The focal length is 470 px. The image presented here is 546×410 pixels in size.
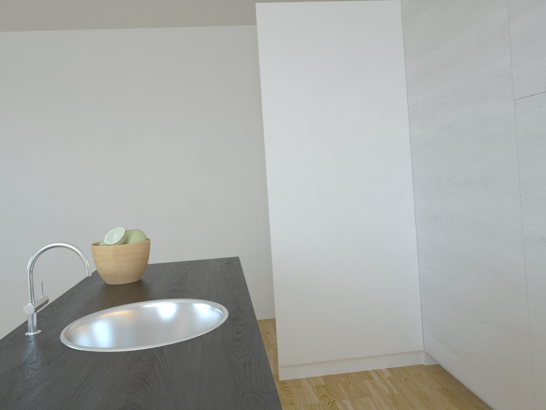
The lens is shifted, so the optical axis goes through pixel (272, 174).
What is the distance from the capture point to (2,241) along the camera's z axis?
4073 millimetres

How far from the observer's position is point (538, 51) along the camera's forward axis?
6.03 ft

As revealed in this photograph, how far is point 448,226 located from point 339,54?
49.8 inches

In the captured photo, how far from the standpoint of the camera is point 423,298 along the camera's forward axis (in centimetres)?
305

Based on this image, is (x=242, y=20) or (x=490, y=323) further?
(x=242, y=20)

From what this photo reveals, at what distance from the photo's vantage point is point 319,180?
3024mm

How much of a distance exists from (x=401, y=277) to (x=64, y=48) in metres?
3.39

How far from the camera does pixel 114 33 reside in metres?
4.21

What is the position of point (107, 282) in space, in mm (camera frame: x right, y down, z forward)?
(-585, 379, 1667)

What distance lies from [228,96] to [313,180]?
1644mm

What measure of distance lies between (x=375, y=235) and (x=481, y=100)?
1151 millimetres

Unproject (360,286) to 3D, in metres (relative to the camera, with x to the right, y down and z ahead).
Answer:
(0.57, 0.72, 3.05)

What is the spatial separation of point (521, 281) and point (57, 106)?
3.79 metres

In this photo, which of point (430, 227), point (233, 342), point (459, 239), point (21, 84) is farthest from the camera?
point (21, 84)

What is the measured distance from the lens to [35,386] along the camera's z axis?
0.82m

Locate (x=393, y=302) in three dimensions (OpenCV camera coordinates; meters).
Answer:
(0.79, 0.83, 3.07)

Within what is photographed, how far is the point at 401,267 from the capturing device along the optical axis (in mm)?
3081

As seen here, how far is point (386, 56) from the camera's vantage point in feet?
10.1

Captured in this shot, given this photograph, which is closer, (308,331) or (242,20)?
(308,331)

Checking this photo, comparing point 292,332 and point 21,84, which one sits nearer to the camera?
point 292,332

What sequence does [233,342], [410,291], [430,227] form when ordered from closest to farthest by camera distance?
[233,342] → [430,227] → [410,291]

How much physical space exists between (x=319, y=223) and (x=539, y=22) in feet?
5.47

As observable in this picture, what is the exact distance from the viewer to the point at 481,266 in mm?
2340
